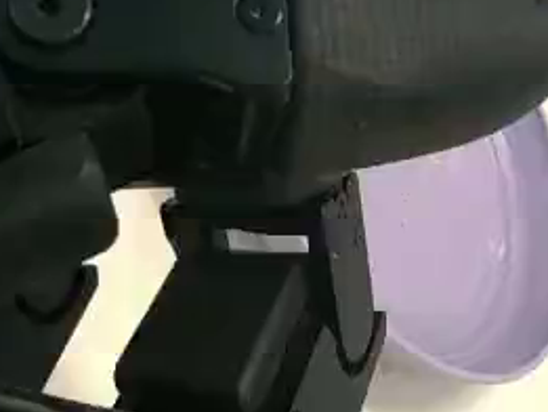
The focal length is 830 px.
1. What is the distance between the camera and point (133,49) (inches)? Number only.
2.9
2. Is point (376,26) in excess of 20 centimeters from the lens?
Nope.
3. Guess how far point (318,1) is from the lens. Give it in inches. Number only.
3.1
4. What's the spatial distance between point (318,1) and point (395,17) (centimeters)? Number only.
0.9
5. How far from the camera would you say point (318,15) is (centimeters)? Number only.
7.9
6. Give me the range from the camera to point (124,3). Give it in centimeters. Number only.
7.6
